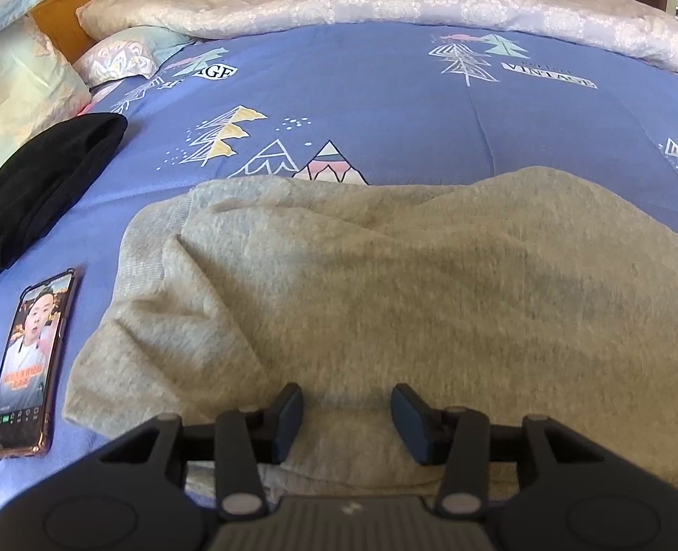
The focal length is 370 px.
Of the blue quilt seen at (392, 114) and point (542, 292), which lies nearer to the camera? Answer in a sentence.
Out of the blue quilt seen at (392, 114) and point (542, 292), closest to the camera is point (542, 292).
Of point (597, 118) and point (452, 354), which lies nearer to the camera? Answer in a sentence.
Out of point (597, 118) and point (452, 354), closest to the camera is point (452, 354).
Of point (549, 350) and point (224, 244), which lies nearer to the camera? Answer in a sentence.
Out of point (549, 350) and point (224, 244), closest to the camera is point (549, 350).
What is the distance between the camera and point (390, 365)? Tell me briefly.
Point (390, 365) sits 6.2 inches from the camera.
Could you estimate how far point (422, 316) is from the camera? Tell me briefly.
Measured from the camera, point (422, 316) is 6.5 inches away.
